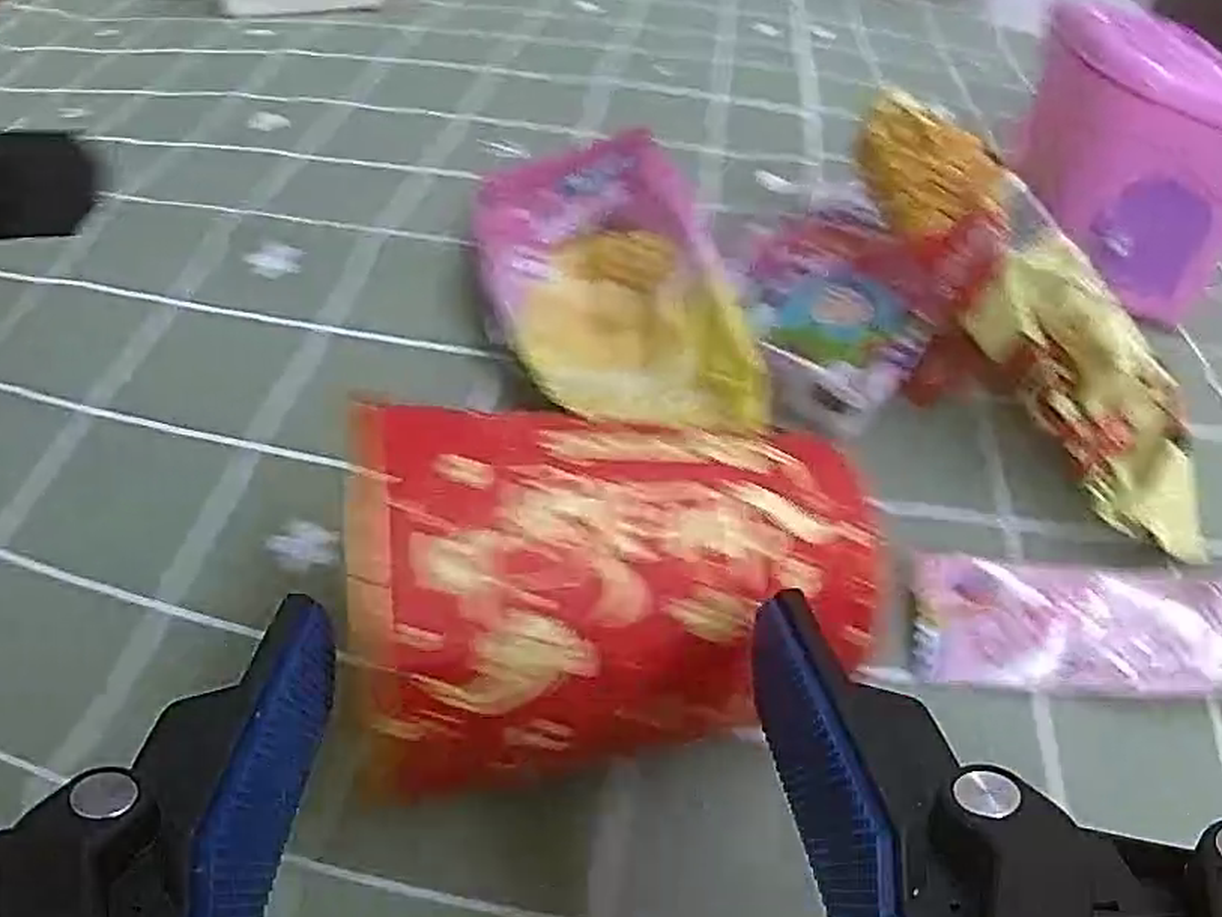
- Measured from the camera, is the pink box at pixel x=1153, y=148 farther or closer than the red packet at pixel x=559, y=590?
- Farther.
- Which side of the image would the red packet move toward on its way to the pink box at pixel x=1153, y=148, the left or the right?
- Right.
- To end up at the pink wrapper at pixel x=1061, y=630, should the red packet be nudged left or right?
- Right.
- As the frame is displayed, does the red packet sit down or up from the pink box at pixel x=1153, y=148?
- Down.
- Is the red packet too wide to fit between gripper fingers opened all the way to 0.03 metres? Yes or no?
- Yes.
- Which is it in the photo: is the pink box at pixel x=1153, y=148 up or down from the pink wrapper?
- Up.
